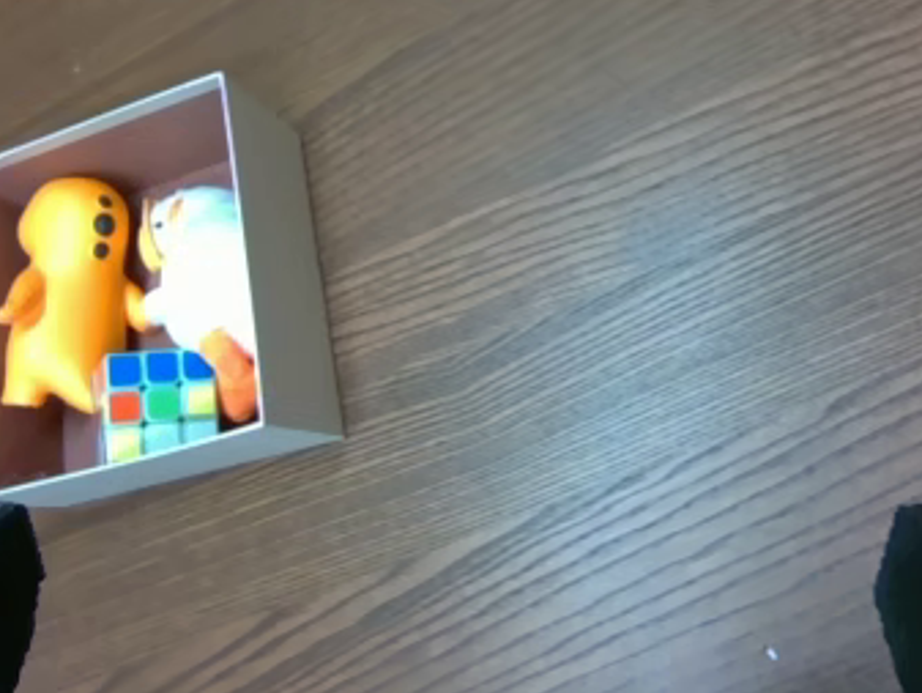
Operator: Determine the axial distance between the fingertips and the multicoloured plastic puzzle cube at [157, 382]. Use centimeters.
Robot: 32.3
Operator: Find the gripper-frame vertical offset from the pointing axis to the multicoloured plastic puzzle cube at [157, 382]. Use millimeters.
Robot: 199 down
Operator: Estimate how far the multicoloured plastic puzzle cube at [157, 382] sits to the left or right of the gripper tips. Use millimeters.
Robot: 155 to the left
